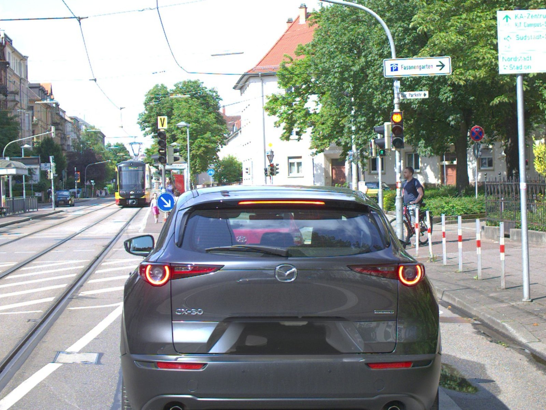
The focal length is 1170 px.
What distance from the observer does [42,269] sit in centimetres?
2137

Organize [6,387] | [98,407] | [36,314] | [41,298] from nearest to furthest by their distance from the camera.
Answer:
1. [98,407]
2. [6,387]
3. [36,314]
4. [41,298]

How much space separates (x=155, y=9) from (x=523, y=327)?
18.7 m

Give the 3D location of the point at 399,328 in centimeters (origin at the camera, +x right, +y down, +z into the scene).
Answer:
(65, 63, 604)

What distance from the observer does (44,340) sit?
1154 centimetres

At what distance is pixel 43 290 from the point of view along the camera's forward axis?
55.8 feet

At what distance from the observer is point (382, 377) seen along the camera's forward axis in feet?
19.6

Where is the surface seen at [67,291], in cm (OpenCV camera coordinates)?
(-296, 123, 1682)

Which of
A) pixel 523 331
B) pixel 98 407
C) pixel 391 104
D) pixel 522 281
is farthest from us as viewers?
pixel 391 104

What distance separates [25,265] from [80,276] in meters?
3.56

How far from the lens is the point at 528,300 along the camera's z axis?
47.7ft

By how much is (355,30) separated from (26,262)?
24799 mm

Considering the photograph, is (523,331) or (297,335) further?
(523,331)

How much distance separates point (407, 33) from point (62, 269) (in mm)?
24191

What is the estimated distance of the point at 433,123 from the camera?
45.6m

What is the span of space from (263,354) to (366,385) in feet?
1.92

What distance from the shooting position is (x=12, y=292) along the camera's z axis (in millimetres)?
16907

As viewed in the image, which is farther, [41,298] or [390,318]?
[41,298]

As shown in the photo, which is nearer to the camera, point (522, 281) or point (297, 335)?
point (297, 335)

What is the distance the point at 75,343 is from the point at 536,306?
5.65 m

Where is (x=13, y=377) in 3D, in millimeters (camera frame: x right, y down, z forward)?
(-2086, 1376, 9375)

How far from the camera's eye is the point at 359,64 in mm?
45300

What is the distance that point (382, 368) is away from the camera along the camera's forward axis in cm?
600
